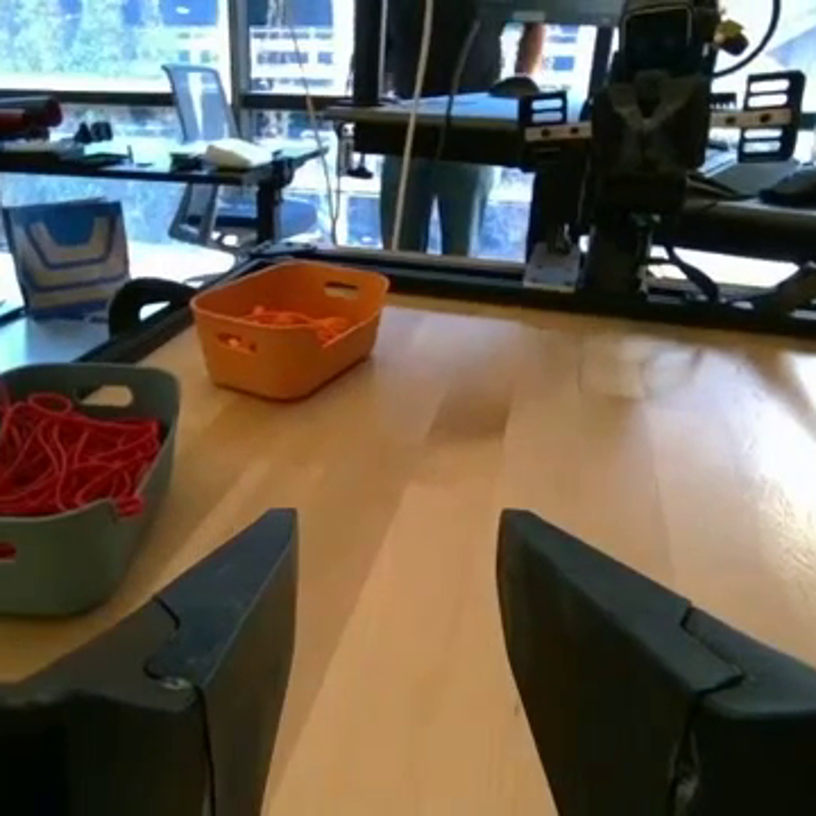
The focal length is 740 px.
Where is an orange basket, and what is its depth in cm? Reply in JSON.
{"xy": [270, 361], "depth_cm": 50.3}
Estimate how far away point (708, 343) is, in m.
0.640
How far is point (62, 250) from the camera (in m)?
3.008
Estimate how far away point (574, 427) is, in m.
0.492
